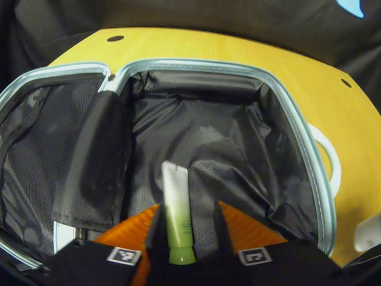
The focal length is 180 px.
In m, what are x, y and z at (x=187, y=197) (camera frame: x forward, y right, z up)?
(0.173, -0.003, -0.065)

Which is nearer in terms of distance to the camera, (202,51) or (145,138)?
(145,138)

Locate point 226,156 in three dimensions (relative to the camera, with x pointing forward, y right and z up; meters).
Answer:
(0.214, 0.045, -0.019)

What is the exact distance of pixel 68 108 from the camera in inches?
7.39

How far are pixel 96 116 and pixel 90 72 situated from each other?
0.400 ft

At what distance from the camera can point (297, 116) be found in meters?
0.183

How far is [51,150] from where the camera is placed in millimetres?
150

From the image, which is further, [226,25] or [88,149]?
[226,25]

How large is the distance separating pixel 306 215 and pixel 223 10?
61.7 centimetres

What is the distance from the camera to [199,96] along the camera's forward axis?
257mm

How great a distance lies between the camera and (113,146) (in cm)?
16.0

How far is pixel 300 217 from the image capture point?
0.463ft

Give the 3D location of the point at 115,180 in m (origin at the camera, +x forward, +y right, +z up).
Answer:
(0.151, -0.070, -0.040)

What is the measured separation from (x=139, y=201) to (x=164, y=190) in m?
0.032

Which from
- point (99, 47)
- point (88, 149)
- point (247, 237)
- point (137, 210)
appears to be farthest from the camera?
point (99, 47)

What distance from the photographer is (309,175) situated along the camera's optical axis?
14.9 cm

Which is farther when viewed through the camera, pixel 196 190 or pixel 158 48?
pixel 158 48

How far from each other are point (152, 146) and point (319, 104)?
391 millimetres

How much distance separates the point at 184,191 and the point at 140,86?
0.563ft

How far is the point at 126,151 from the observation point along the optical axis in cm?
18.0

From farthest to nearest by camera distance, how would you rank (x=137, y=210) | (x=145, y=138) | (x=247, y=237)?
(x=145, y=138)
(x=137, y=210)
(x=247, y=237)

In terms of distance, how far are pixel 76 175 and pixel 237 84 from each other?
23.8 cm

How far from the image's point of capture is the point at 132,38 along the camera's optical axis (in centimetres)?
42.5
